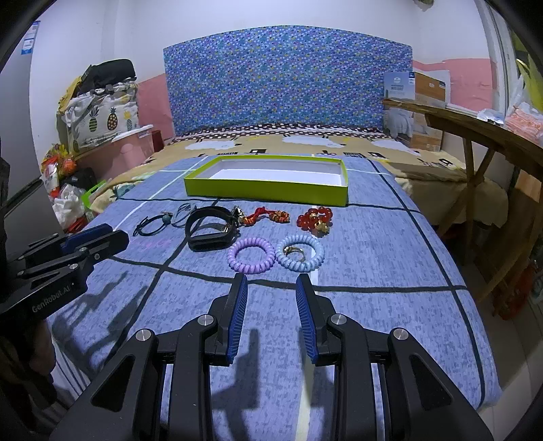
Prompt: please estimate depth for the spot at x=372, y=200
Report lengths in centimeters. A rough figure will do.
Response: 31

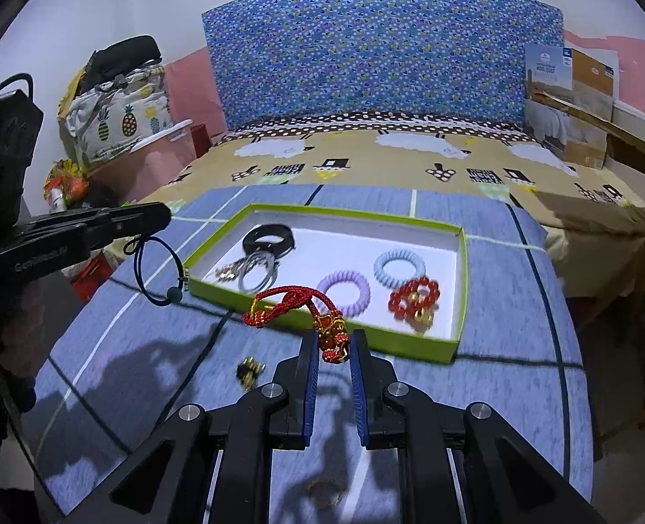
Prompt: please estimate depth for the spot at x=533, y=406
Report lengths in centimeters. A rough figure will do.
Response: 13

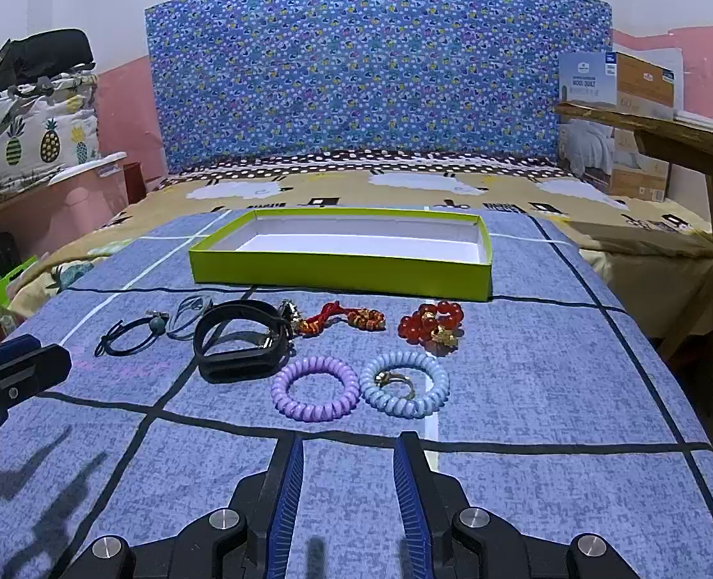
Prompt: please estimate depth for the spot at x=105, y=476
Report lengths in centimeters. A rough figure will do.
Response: 16

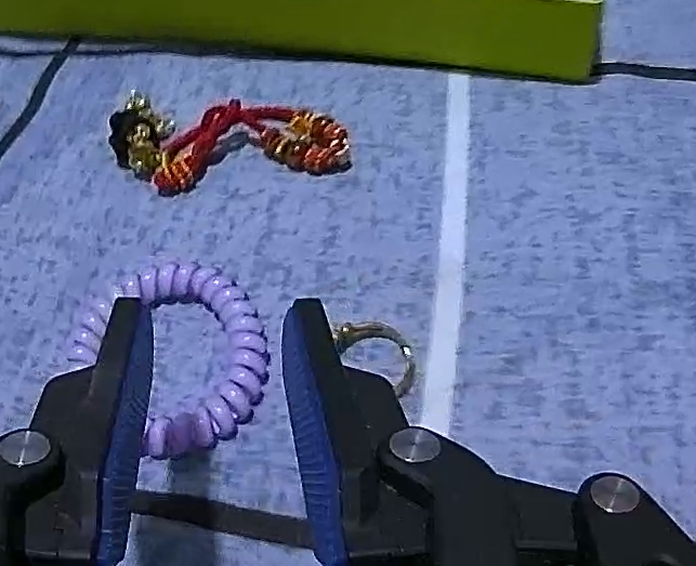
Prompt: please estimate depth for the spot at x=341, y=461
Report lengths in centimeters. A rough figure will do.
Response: 8

